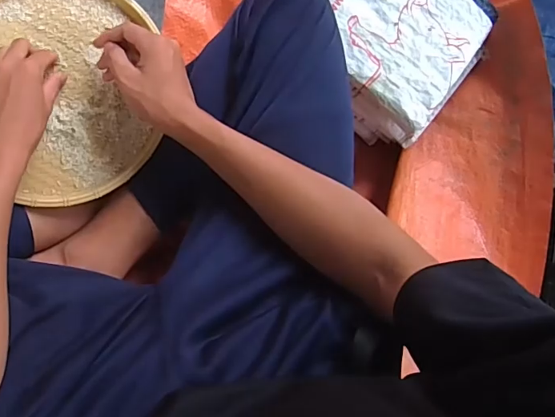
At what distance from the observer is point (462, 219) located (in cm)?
66.8

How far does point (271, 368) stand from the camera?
1.253 feet

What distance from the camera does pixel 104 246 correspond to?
518 millimetres

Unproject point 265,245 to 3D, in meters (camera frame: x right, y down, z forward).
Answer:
(-0.011, 0.034, 0.458)

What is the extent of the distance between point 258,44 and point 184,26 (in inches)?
6.68

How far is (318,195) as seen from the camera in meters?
0.421

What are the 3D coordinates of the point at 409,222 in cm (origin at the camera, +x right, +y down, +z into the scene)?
(18.1, 1.7, 65.2)

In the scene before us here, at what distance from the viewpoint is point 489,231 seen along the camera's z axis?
0.661 m

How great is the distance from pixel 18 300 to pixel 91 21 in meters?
0.326

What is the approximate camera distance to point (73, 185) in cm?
50.6

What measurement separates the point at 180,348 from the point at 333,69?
1.112 ft

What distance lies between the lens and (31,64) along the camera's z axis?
16.14 inches

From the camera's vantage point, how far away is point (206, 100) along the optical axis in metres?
0.538

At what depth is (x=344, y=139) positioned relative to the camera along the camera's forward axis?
52.7cm

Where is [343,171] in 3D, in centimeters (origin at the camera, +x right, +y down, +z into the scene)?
(7.0, -3.8, 51.4)
